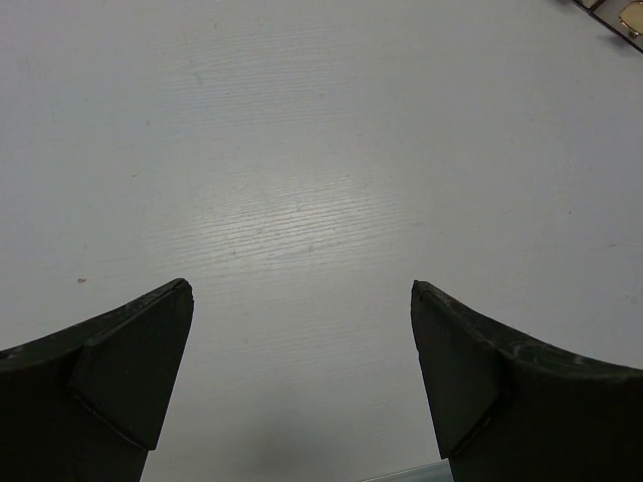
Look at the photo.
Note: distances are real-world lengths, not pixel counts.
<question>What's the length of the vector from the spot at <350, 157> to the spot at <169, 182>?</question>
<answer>about 16.9 centimetres</answer>
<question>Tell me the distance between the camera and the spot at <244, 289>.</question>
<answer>about 34.7 centimetres</answer>
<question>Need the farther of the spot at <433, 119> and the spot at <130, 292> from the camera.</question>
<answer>the spot at <433, 119></answer>
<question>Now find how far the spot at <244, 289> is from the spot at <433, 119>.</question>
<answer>about 24.8 centimetres</answer>
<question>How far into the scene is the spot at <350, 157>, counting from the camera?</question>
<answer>about 37.7 centimetres</answer>
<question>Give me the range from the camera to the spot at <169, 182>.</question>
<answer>about 35.7 centimetres</answer>
